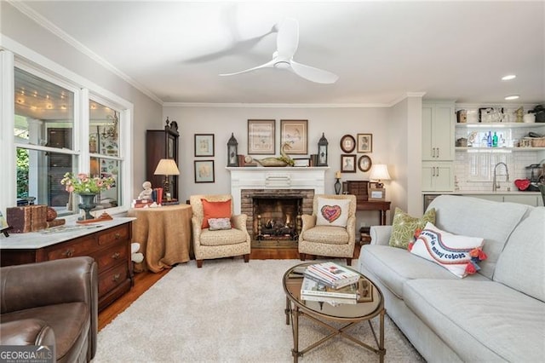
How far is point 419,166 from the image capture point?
3879 mm

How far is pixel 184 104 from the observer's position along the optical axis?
173 inches

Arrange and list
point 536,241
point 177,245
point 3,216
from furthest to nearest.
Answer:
point 177,245
point 3,216
point 536,241

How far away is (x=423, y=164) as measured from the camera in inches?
161

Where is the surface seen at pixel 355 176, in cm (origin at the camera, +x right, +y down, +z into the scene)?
(157, -9, 449)

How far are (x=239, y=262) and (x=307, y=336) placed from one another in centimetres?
167

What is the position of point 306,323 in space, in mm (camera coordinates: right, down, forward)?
(259, 1093, 1830)

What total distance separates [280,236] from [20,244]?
334 cm

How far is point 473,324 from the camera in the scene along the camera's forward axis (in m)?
1.09

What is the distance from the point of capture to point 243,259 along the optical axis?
3.30 m

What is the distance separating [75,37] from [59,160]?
1191mm

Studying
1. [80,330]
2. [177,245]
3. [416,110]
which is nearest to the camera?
[80,330]

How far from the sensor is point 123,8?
185 cm

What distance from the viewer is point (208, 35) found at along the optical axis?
7.20 feet

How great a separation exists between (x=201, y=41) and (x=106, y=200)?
2.26 meters

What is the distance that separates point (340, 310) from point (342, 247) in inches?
69.8

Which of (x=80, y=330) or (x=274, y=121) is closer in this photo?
(x=80, y=330)

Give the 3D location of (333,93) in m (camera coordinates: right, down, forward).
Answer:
(0.98, -1.42, 3.81)

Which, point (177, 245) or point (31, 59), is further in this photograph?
point (177, 245)

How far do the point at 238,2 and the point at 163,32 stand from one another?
33.0 inches

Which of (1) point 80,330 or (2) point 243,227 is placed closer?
(1) point 80,330

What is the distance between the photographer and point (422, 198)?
3967mm

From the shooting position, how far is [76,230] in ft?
6.18
